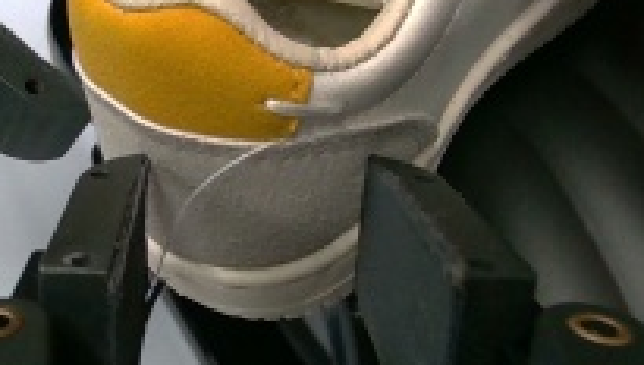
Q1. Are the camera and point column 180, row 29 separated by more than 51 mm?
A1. yes

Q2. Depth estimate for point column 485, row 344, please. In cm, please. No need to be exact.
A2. roughly 8 cm

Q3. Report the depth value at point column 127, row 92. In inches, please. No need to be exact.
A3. roughly 4 in

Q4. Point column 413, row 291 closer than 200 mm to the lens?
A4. yes

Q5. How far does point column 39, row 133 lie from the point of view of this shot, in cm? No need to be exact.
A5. roughly 13 cm

